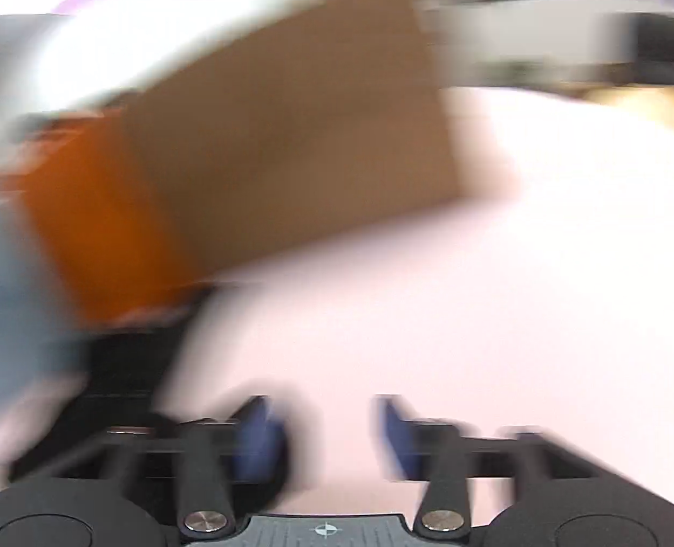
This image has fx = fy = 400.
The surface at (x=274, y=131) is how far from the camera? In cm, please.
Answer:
It's 45.4 centimeters away.
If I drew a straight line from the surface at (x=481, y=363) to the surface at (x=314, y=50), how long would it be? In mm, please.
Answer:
360 millimeters or so.
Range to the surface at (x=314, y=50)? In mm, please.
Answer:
The camera is 399 millimeters from the surface at (x=314, y=50).
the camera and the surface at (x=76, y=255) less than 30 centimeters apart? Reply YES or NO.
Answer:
NO
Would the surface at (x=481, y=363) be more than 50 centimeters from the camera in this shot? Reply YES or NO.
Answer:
NO
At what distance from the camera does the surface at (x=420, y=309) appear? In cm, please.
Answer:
Its depth is about 33.1 centimeters.
